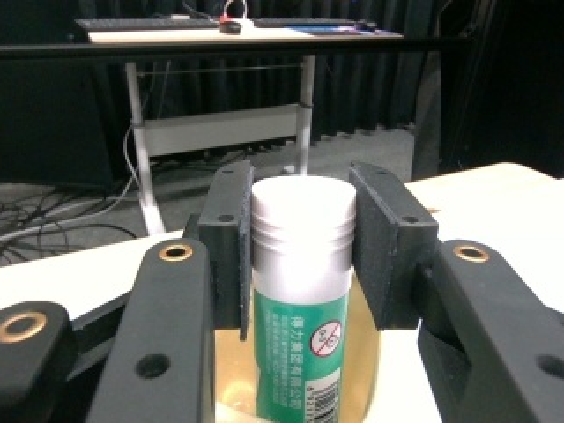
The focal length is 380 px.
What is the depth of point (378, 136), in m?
2.510
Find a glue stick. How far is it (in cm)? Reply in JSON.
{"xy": [302, 205], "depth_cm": 7.9}
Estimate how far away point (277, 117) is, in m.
1.730
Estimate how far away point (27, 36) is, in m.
1.436
